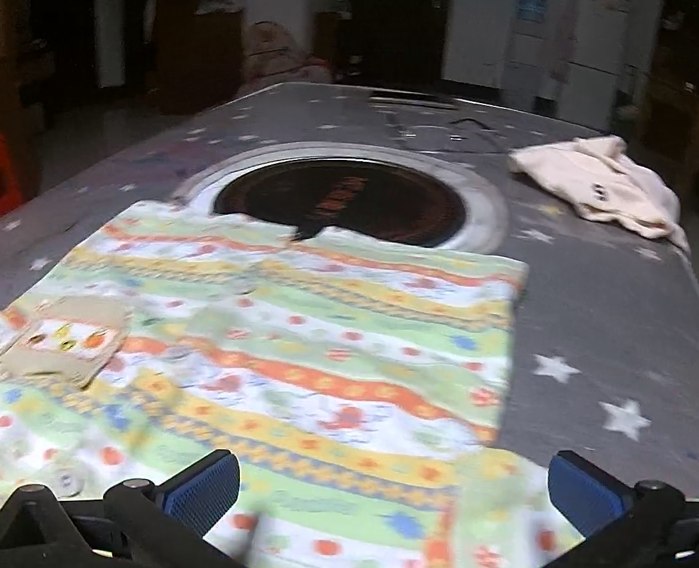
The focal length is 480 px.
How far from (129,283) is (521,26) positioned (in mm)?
4771

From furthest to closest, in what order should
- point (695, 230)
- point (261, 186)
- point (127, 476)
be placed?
point (695, 230), point (261, 186), point (127, 476)

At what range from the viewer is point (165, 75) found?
3478mm

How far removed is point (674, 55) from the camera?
131.24 inches

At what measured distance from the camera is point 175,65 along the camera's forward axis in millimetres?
3462

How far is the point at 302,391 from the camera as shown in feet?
0.74

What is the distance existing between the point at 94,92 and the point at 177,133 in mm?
4825

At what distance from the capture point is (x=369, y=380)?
229mm

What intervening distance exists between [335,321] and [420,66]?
4880 mm

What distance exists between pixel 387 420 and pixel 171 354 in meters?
0.12

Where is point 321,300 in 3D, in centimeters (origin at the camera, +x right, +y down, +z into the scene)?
(-1.7, 1.0, 29.3)

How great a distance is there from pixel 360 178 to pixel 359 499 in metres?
0.38

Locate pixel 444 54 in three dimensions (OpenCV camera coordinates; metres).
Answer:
(0.905, -2.355, 4.412)

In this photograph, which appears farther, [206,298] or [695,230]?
[695,230]

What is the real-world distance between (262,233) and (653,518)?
34.1 cm

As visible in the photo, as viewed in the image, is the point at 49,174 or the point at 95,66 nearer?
the point at 49,174

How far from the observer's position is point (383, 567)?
151 millimetres

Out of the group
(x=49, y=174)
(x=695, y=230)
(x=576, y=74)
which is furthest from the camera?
(x=576, y=74)

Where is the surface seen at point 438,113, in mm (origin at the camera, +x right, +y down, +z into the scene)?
(147, -296, 778)

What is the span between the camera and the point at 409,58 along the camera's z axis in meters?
4.51

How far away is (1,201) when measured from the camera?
1.64 metres

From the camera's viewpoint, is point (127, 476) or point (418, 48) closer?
point (127, 476)

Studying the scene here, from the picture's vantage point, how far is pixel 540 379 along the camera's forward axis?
0.25 metres
